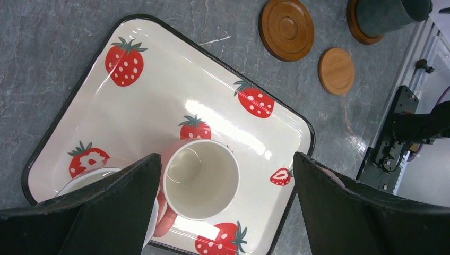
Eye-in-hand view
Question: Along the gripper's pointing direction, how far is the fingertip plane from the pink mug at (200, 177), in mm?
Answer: 69 mm ahead.

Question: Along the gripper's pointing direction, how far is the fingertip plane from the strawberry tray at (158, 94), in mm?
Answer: 153 mm ahead.

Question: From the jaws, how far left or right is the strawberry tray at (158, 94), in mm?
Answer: About 92 mm left.

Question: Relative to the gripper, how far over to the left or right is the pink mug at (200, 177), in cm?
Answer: Approximately 3.6 cm left.

